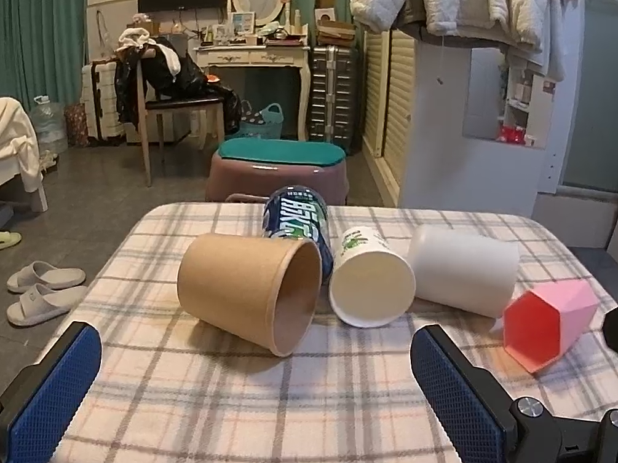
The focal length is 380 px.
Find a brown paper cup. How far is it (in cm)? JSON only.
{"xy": [246, 293], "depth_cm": 25.1}
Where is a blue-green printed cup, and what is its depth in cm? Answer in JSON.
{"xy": [296, 212], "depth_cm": 35.5}
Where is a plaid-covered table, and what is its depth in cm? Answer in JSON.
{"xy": [245, 418], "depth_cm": 22.6}
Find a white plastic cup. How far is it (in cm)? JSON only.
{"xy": [462, 268], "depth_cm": 28.9}
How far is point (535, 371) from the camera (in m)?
0.231
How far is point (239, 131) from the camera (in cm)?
196.1
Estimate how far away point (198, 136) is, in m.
2.800
